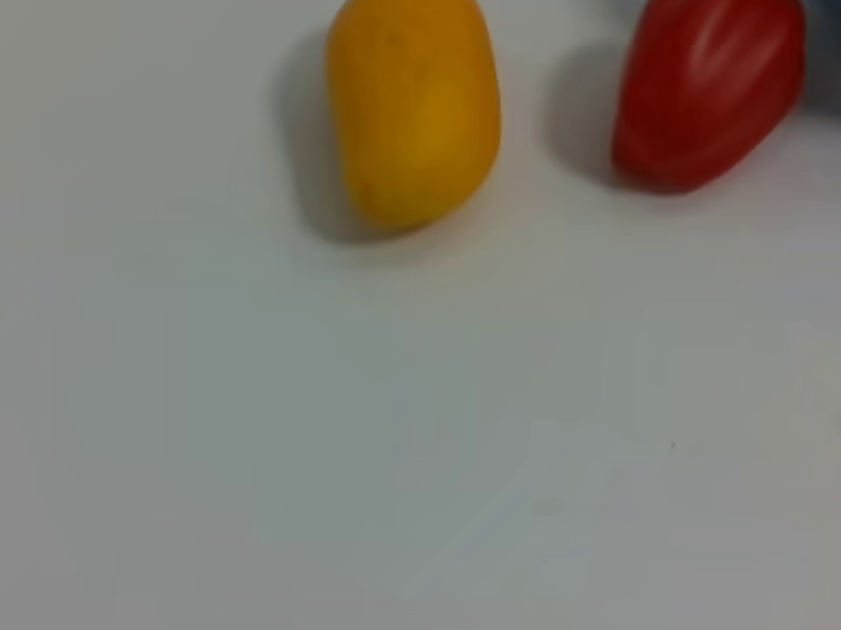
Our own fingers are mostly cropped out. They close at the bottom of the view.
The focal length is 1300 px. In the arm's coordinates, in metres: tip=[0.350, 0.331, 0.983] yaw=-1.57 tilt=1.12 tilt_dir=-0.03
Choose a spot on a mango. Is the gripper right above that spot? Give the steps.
Mango: pixel (408, 50)
Spot straight below the gripper: below the picture
Error right in the picture ≈ 0.008 m
Error up in the picture ≈ 0.262 m
Picture right, in the arm's axes = (cos(yaw), sin(yaw)) = (cos(-1.57), sin(-1.57)) = (0.001, -1.000)
Picture up, in the arm's axes = (-sin(yaw), cos(yaw)) = (1.000, 0.001)
Move = error right · picture right + error up · picture up = 0.008 · (0.001, -1.000) + 0.262 · (1.000, 0.001) = (0.262, -0.008) m
Goal = tip + move = (0.350, 0.331) + (0.262, -0.008) = (0.612, 0.323) m
Length of the move = √(0.262² + (-0.008)²) = 0.262 m
Lined up (within 0.02 m)? 0.262 ≥ 0.02, so no
